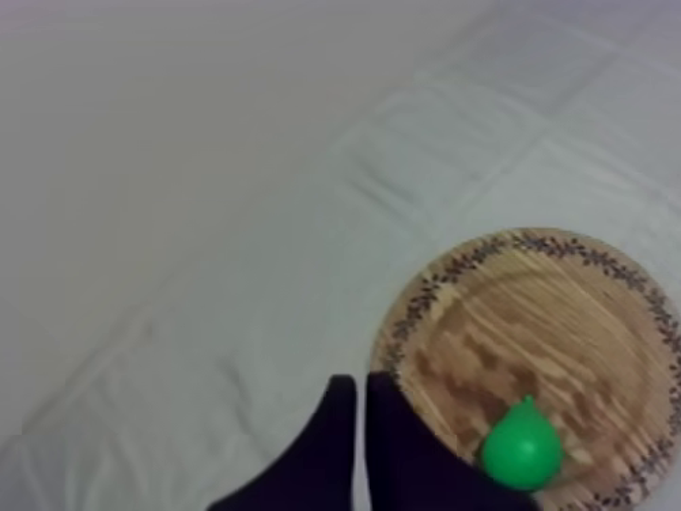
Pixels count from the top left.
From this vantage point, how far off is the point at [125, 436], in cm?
Approximately 55.7 cm

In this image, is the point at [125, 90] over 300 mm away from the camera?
Yes

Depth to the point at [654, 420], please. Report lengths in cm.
Approximately 41.2 cm

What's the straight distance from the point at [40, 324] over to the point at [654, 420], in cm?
Approximately 64.4 cm

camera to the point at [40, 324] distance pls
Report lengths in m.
Approximately 0.516 m

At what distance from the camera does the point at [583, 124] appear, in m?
Approximately 0.623 m

